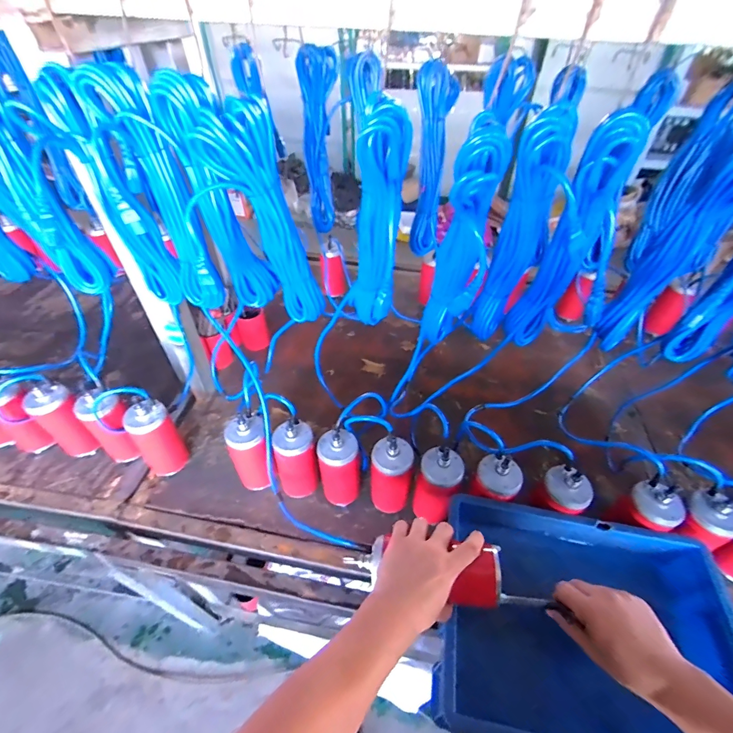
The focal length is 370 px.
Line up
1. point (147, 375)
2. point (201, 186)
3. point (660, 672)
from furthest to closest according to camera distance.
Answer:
point (147, 375), point (201, 186), point (660, 672)

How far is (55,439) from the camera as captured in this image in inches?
31.49

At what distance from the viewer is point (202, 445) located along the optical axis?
876mm

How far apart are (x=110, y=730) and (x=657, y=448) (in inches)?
66.73

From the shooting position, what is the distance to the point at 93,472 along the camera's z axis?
0.82 meters

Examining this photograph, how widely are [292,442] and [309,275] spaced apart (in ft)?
0.99

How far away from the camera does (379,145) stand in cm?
45.2

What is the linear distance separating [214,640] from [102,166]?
1.38m

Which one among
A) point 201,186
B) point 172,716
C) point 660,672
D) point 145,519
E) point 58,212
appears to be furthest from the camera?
point 172,716

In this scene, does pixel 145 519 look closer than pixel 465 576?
No

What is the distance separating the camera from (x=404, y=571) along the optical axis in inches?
18.37

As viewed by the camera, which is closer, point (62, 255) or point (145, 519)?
point (62, 255)

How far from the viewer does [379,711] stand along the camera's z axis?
1.09 m

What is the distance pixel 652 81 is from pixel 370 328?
2.554ft

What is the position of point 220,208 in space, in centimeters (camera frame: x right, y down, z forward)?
(-21.7, -23.5, 55.3)

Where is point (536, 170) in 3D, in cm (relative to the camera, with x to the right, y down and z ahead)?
(20.6, -23.7, 45.0)

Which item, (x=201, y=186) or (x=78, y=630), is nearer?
(x=201, y=186)

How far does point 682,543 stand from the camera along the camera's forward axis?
0.58m

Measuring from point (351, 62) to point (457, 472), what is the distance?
0.78 m

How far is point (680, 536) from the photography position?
58.5 cm

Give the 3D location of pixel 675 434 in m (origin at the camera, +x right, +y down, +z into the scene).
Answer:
(0.756, 0.167, 0.908)

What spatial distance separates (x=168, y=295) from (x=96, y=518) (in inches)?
18.90

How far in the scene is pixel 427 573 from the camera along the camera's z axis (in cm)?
46.3
